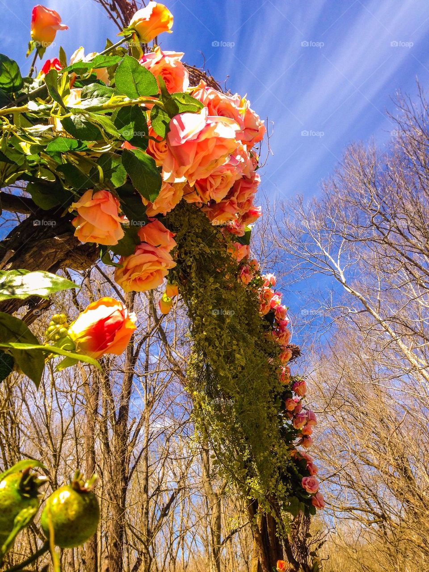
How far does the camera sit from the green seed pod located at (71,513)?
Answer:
Approx. 25.3 centimetres.
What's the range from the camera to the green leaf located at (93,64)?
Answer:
Approx. 59.5 centimetres.
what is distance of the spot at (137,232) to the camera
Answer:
Approx. 69.4 centimetres.
